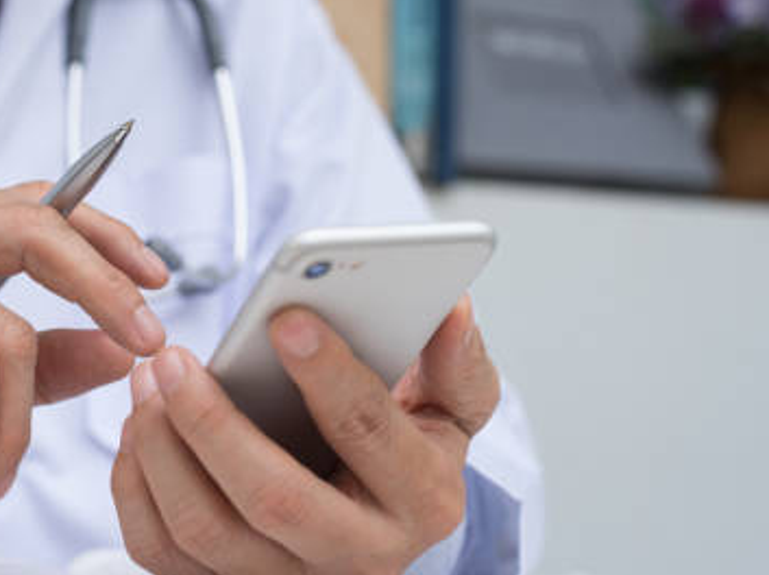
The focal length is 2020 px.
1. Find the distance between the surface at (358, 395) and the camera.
approximately 70.9cm
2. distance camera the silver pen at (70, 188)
approximately 73.9cm
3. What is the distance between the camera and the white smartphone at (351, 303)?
approximately 69.4cm
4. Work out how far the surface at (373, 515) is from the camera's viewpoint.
approximately 73.8cm
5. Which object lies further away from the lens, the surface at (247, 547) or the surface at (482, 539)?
the surface at (482, 539)
